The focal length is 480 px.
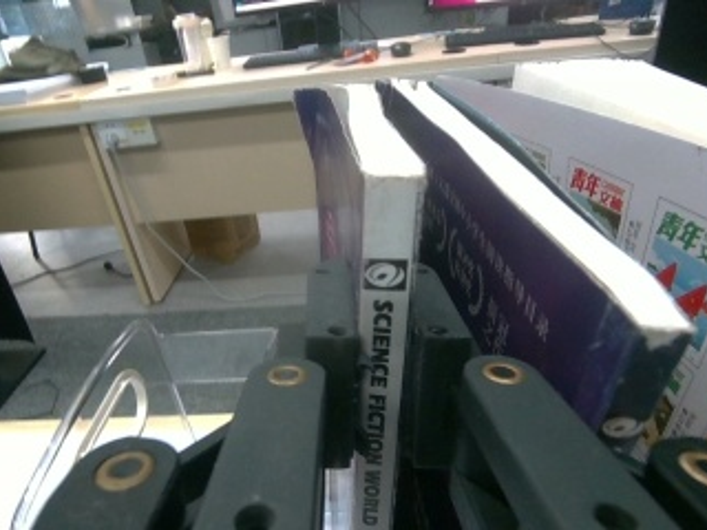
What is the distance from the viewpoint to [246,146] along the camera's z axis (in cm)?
140.6

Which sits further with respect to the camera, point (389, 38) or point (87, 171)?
point (389, 38)

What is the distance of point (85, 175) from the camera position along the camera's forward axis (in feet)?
4.791

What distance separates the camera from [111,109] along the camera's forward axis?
1340 millimetres

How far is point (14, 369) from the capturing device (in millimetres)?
1422

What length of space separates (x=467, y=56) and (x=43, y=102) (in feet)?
4.003

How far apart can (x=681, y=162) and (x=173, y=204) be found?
156.9 centimetres

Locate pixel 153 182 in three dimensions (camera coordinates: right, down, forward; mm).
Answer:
(-632, -262, 1480)

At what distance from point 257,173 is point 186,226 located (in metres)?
0.578

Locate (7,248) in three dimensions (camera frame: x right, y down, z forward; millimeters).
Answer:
(-1682, -81, 2225)

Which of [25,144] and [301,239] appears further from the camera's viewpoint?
[301,239]

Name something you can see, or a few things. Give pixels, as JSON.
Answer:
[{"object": "purple-covered book", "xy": [520, 274]}, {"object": "Science Fiction World magazine", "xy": [385, 221]}]

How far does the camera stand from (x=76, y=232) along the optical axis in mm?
2312

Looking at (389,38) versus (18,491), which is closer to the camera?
(18,491)

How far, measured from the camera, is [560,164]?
0.485ft

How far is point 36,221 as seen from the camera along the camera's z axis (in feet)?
5.097

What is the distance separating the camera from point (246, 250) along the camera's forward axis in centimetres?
200.5

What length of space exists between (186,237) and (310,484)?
76.99 inches
